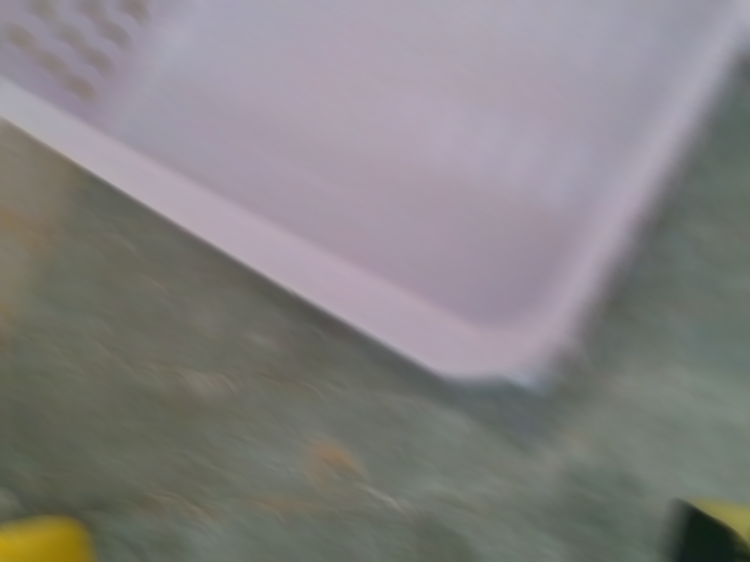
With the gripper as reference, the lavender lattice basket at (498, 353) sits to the right.
